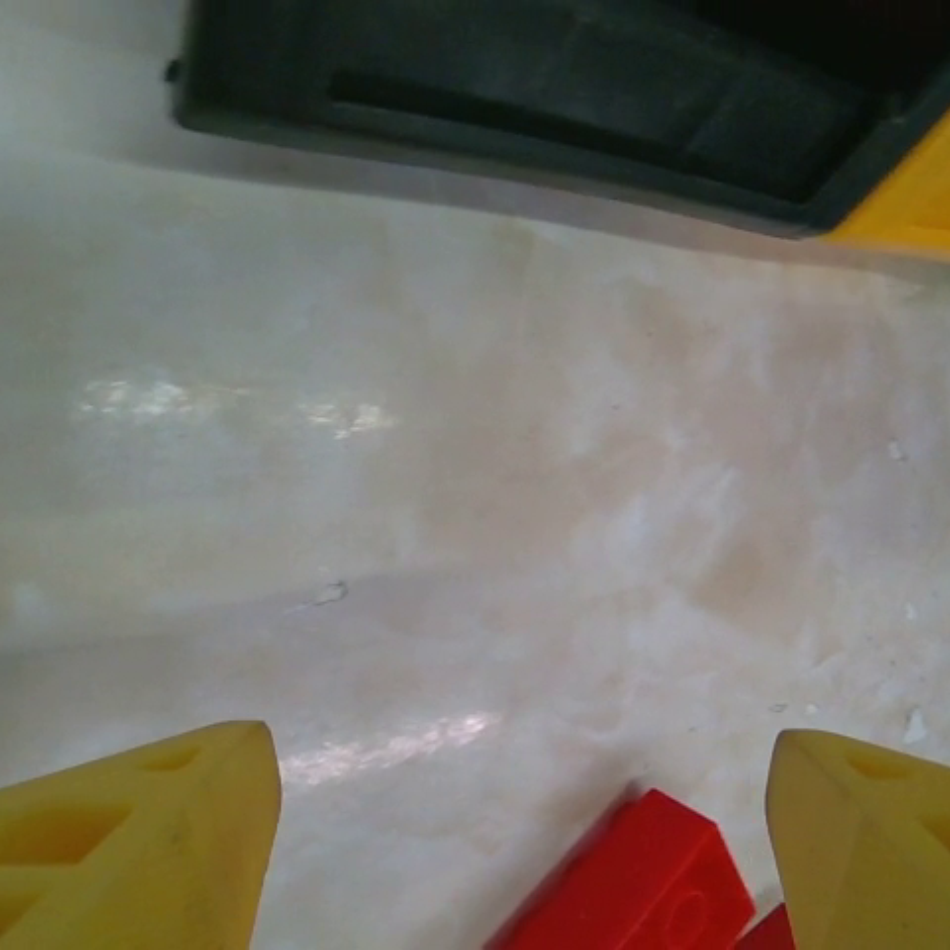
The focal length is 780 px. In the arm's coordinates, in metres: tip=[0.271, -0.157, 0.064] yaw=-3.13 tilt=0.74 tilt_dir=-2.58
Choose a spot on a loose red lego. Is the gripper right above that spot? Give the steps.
Loose red lego: at (640, 891)
Where the gripper would land: (340, 656)
Offset right in the picture ≈ 0.055 m
Offset up in the picture ≈ -0.055 m
Picture right, in the arm's axes = (cos(yaw), sin(yaw)) = (cos(-3.13), sin(-3.13)) = (-1.000, -0.012)
Picture up, in the arm's axes = (-sin(yaw), cos(yaw)) = (0.012, -1.000)
Move = offset right * picture right + offset up * picture up = 0.055 * (-1.000, -0.012) + (-0.055) * (0.012, -1.000) = (-0.056, 0.054) m
New position = tip + move = (0.271, -0.157) + (-0.056, 0.054) = (0.215, -0.103) m
Distance to move = sqrt((-0.056)^2 + 0.054^2) = 0.078 m
Lined up (within 0.02 m)? 0.078 >= 0.02, so no
